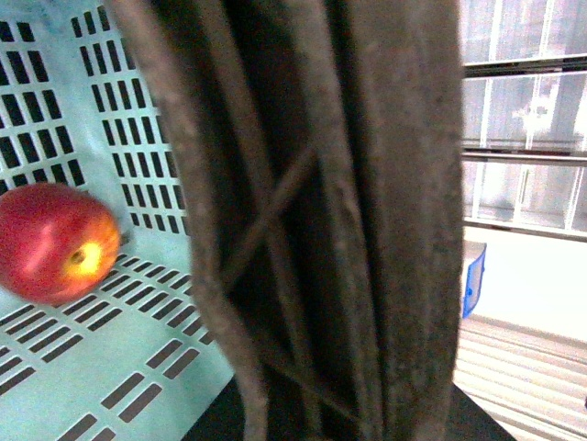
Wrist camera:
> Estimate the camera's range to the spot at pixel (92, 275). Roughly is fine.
Approximately 25 cm.
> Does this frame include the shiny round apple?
Yes.
